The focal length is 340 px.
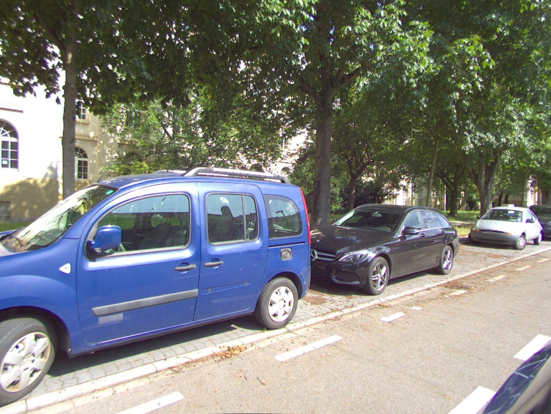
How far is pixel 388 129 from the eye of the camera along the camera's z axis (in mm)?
17061

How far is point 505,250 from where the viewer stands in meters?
11.7

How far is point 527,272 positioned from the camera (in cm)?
837

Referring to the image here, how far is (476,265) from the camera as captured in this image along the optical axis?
8.92m

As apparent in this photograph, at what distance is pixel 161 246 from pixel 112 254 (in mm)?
689

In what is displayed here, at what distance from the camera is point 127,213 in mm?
2996

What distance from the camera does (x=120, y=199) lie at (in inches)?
117

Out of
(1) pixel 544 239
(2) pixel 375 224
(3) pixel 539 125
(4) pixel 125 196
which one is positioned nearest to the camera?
(4) pixel 125 196

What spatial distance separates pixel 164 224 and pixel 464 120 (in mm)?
13102

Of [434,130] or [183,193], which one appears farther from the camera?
[434,130]

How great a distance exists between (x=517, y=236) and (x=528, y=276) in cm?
536

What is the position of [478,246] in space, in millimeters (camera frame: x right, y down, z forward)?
(7103, 1322, 12609)

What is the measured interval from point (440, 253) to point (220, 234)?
5146 millimetres

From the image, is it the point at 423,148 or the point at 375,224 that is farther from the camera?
the point at 423,148

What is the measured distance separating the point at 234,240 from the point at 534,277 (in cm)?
730

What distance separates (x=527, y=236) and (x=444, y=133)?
5.36 metres

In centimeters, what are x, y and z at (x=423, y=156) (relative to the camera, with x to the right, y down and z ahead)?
(980, -325, 2361)

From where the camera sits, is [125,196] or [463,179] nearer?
[125,196]

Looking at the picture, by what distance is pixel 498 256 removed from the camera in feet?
34.8

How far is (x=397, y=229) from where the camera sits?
21.2ft

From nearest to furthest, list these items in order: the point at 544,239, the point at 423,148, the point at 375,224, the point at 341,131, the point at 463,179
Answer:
the point at 375,224, the point at 544,239, the point at 341,131, the point at 423,148, the point at 463,179

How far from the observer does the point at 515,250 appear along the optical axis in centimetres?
1177

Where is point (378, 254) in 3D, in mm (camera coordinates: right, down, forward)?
(1747, 779, 5993)
